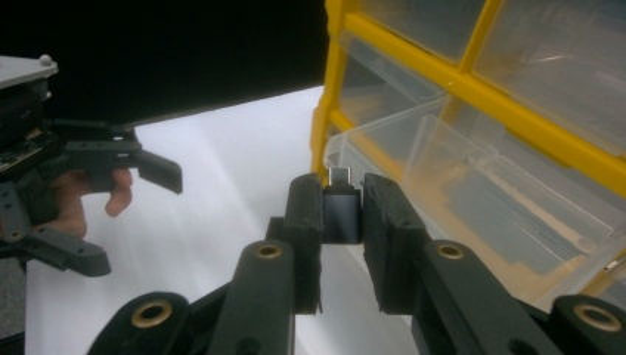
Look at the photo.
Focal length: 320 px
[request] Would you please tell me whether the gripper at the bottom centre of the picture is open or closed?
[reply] Closed on a small object
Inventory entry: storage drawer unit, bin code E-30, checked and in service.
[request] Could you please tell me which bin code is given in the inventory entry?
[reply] The bin code given is E-30.
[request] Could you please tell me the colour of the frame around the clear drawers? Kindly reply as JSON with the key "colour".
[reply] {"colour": "yellow"}
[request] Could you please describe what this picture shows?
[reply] A black gripper holds a small dark connector with a metal tip near a drawer unit on a white surface, while a hand and another black gripper are visible on the left.
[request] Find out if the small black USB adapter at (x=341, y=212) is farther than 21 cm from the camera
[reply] No.
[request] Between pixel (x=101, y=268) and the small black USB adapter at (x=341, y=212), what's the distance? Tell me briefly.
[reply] 16.9 cm or so.
